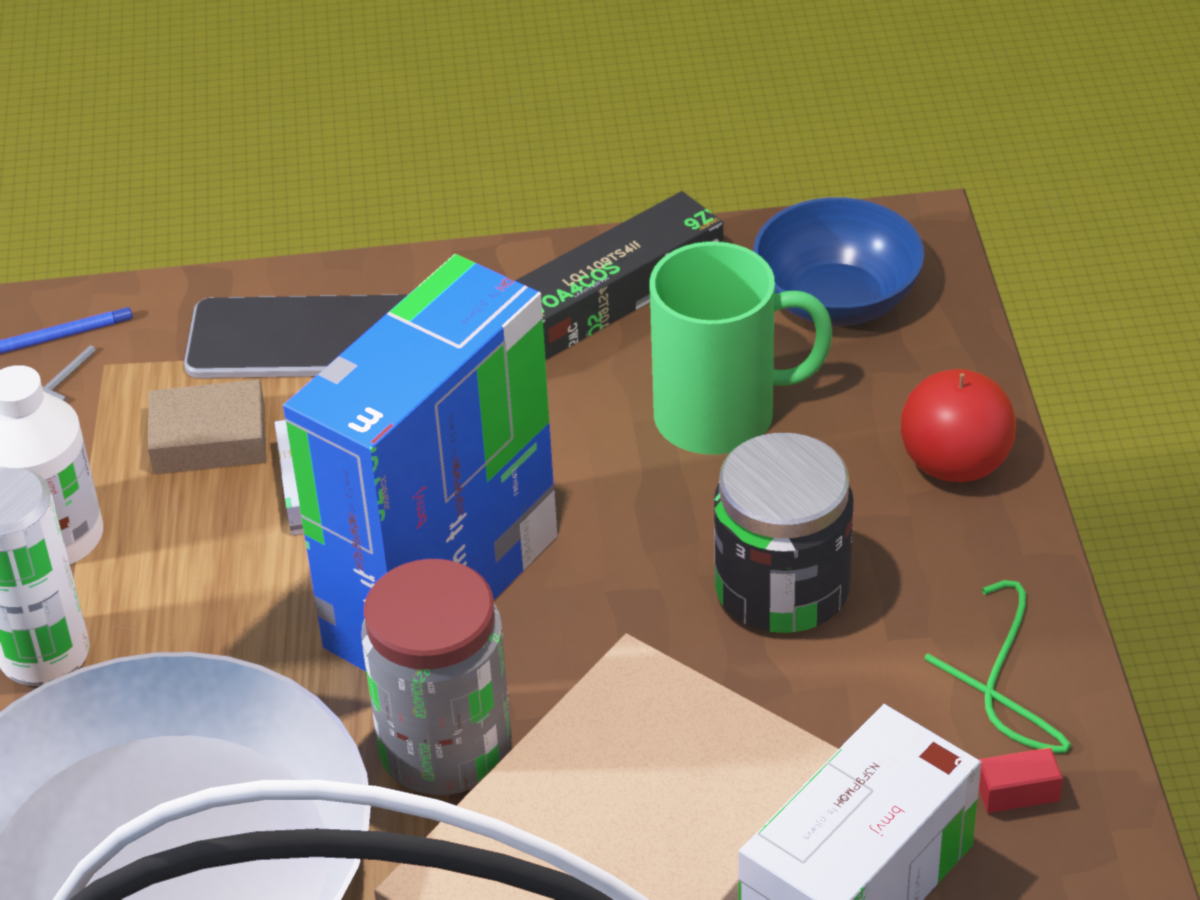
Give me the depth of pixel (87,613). 1.59 metres
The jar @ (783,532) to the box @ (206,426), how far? 0.39 metres
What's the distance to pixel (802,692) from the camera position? 1.53 metres
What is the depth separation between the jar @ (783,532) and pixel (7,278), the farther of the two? 1.51 metres
